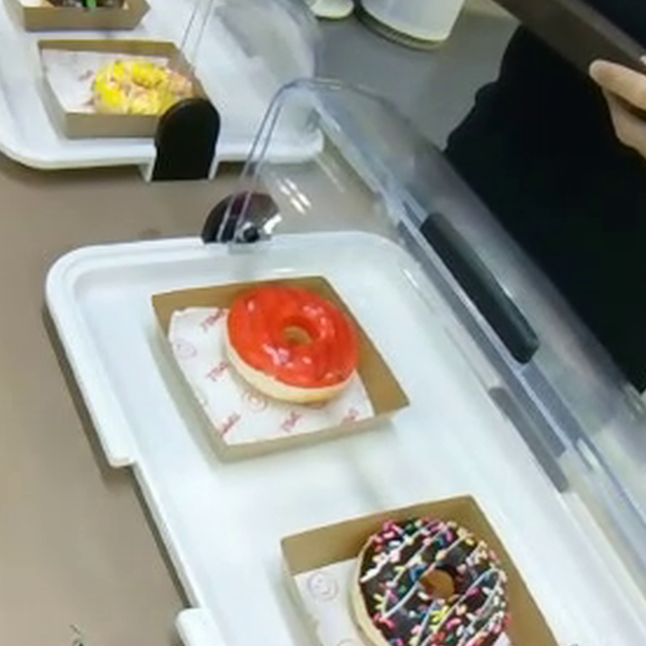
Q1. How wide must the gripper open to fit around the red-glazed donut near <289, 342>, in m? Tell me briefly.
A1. Somewhere near 0.089 m.

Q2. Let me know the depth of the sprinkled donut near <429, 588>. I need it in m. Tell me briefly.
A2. Looks like 0.473 m.

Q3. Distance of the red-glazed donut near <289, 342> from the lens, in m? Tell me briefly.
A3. About 0.569 m from the camera.

